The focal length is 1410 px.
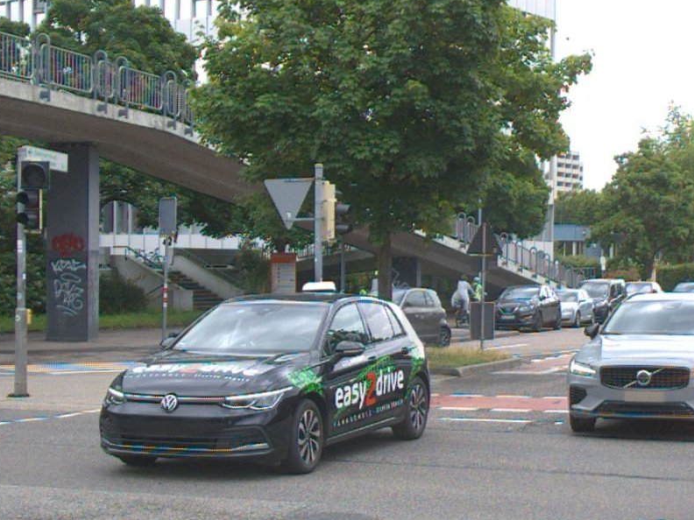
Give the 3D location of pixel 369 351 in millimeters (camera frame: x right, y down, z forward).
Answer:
(204, 782, 12687)

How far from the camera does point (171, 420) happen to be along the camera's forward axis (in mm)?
11794

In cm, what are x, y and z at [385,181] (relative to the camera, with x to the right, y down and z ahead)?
(71, -137, 2601)

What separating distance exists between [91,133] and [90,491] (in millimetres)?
24127

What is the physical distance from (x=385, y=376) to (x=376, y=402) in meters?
0.34

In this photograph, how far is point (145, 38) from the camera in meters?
46.9

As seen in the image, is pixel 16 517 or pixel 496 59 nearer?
pixel 16 517

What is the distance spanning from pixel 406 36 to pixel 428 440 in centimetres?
1056

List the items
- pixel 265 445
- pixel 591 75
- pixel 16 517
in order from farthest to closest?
1. pixel 591 75
2. pixel 265 445
3. pixel 16 517

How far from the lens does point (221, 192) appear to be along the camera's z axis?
136ft

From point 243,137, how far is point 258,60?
131 centimetres

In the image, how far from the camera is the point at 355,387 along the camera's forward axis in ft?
41.7

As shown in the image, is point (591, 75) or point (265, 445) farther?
point (591, 75)

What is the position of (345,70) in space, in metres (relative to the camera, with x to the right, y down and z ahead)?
(-0.01, -3.24, 25.46)

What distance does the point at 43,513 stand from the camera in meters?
9.65

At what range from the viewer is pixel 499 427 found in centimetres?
1546

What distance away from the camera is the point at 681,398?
46.2 ft

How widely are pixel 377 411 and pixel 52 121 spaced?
2134 cm

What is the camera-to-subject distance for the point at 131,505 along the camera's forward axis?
33.5ft

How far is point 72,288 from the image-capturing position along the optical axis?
1377 inches

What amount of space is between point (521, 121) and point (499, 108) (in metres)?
1.73

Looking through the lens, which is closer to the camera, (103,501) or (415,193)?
(103,501)

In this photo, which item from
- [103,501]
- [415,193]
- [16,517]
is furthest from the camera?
[415,193]
